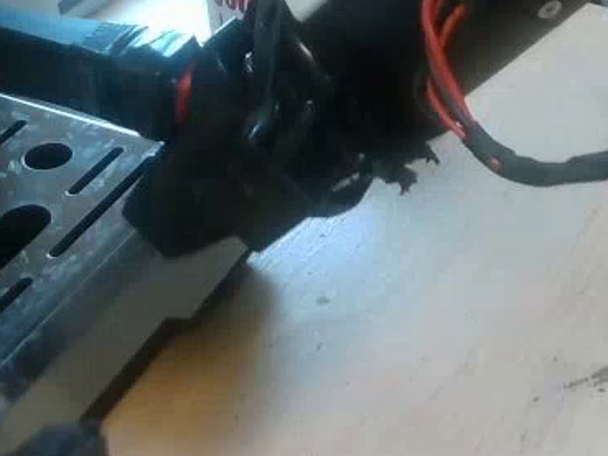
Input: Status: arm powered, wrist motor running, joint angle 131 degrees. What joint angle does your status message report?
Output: 131 degrees
Input: Does point (213, 125) or the bare wooden table at (518, 330) sit farther from the camera?
Output: The bare wooden table at (518, 330)
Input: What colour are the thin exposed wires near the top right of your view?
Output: The exposed wires are red.
Input: I'm wondering how far point (159, 415) is from the bare wooden table at (518, 330).
Output: ~149mm
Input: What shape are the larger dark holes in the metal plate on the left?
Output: Rounded ovals
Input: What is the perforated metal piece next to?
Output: A black mechanical assembly
